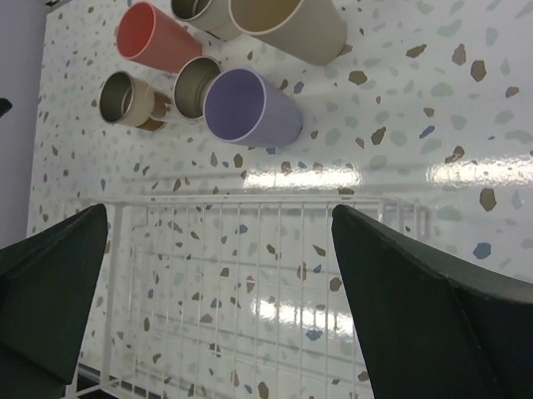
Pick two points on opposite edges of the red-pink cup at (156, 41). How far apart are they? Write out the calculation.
True size ≈ 6.9 cm
Edges: (142, 63), (172, 19)
Apparent size = √((172 - 142)² + (63 - 19)²) = 53 px
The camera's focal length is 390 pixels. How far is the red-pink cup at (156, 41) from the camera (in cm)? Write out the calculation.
Depth = focal length · true size / apparent size = 390 · 6.9 / 53 = 50.8 cm
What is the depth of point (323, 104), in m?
0.45
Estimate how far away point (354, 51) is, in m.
0.43
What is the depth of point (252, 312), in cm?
47.0
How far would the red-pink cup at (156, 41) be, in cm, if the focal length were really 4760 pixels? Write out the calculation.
Depth = focal length · true size / apparent size = 4760 · 6.9 / 53 = 619.7 cm
